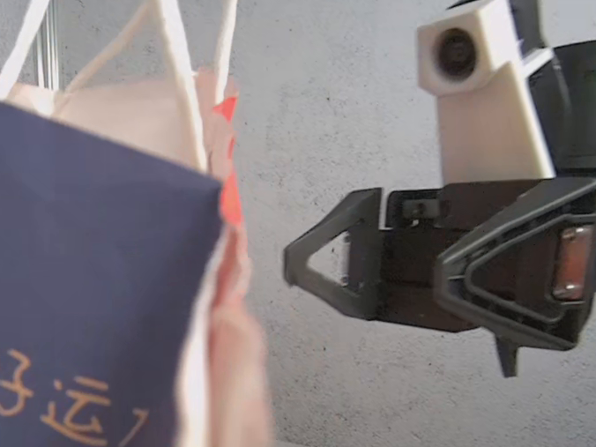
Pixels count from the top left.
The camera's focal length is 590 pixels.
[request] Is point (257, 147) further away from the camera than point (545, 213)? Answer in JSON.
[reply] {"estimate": true}
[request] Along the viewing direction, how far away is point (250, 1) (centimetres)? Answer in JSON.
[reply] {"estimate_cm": 81.9}
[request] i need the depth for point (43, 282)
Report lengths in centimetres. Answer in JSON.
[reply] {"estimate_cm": 8.1}
